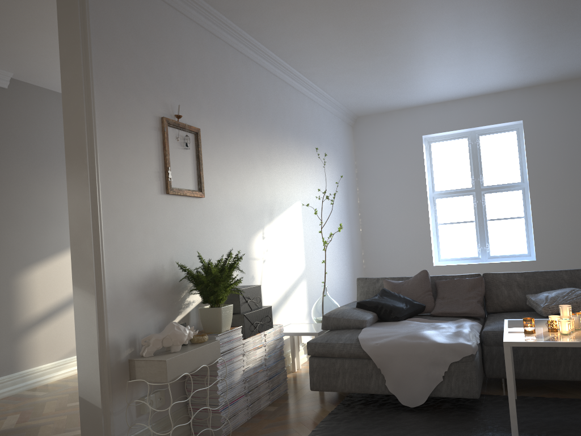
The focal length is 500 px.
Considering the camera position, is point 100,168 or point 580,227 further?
point 580,227

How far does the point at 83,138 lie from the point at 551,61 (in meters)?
4.78

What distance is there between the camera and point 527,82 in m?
5.91

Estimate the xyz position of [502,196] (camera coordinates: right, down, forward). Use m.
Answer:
(2.72, -0.37, 6.45)

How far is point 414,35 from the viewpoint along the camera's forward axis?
428 centimetres

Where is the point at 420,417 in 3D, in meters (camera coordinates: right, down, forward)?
(0.77, 1.14, 2.99)

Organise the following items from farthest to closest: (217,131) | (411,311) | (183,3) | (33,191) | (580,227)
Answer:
(580,227) → (33,191) → (411,311) → (217,131) → (183,3)

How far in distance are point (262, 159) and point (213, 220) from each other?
1.01m

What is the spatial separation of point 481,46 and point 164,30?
3004mm

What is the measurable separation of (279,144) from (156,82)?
1.76m

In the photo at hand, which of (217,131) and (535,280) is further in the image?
(535,280)

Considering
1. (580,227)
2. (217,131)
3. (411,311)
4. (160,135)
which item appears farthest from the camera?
(580,227)

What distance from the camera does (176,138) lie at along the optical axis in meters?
3.17

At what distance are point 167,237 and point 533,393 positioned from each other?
2553 mm

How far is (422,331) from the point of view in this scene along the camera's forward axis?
3.29 meters

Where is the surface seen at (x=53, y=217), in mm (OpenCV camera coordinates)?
(-2282, -79, 4836)

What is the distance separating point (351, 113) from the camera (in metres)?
6.68

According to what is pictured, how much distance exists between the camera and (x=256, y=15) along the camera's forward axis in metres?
3.70

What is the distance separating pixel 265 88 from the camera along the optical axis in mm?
4468

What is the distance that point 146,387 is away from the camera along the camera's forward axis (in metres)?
2.72

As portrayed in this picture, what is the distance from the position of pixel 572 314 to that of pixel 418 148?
4.07 meters

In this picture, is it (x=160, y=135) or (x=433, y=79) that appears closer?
(x=160, y=135)

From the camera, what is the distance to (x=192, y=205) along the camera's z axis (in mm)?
3266
